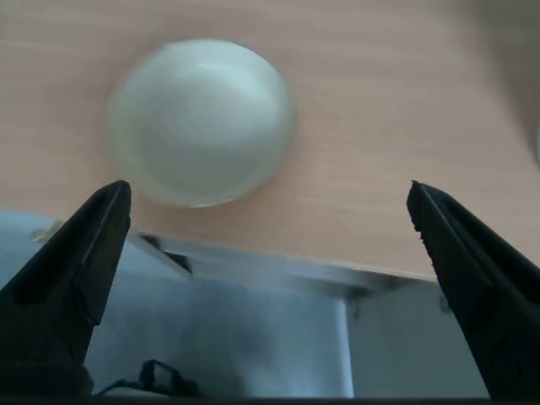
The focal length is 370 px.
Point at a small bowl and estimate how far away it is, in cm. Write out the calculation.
Location: (203, 114)
Edges: (111, 137), (294, 107)
Apparent size = sqrt((294 - 111)^2 + (137 - 107)^2) = 185 px
True size ≈ 14.7 cm
Distance = focal length * true size / apparent size = 370 * 14.7 / 185 = 29.4 cm
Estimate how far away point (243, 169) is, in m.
0.293
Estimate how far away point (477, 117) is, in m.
0.299
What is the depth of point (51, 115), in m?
0.322
